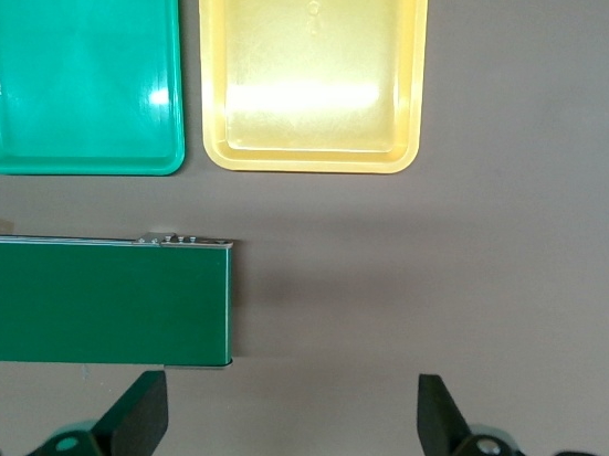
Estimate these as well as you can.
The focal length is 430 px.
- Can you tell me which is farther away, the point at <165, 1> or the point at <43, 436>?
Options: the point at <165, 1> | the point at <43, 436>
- the point at <43, 436>
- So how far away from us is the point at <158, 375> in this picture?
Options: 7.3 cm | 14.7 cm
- 14.7 cm
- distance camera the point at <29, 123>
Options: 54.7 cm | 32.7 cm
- 54.7 cm
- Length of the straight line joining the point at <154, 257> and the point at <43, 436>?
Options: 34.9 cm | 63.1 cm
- 34.9 cm
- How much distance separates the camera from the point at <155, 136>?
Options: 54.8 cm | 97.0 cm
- 54.8 cm
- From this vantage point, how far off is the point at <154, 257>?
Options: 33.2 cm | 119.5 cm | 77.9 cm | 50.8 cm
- 50.8 cm
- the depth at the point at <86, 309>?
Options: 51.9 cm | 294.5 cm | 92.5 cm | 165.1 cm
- 51.9 cm
